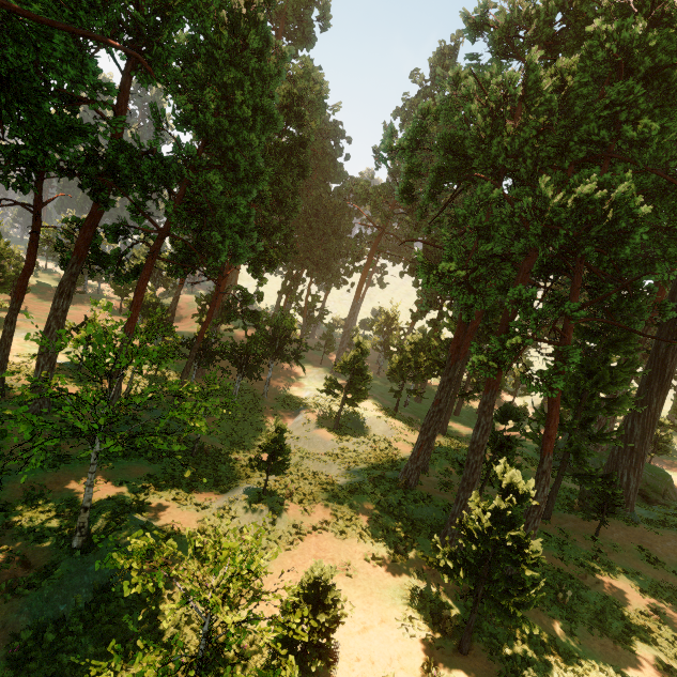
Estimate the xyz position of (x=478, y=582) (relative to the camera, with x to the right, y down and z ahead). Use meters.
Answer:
(4.29, 7.48, 10.49)

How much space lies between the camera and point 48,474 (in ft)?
47.4

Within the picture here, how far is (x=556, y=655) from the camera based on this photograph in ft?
37.8

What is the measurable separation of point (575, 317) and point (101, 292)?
80.2 meters

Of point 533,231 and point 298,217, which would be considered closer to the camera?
point 533,231

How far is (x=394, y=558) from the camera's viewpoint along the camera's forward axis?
1426 cm

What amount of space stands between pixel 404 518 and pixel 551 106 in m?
18.4

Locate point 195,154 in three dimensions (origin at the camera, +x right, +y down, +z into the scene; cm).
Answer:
(-676, -866, 1614)

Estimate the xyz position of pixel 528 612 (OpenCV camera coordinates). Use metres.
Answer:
(7.31, 10.52, 13.14)

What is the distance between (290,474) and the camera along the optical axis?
19.7 m

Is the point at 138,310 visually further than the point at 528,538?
Yes

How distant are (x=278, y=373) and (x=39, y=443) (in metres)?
34.9

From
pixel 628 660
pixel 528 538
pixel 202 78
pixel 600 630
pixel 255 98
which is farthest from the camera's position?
pixel 255 98

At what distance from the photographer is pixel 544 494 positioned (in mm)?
13799

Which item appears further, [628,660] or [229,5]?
[229,5]

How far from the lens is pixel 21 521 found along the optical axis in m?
12.1

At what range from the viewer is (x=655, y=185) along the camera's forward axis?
12778 millimetres

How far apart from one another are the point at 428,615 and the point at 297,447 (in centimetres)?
1650

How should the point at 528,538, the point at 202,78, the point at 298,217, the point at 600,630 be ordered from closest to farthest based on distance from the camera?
the point at 528,538 < the point at 600,630 < the point at 202,78 < the point at 298,217

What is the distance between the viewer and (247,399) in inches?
1382

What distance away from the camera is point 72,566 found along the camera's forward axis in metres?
10.3

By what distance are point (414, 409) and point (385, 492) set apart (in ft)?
83.2

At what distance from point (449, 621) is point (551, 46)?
2645cm
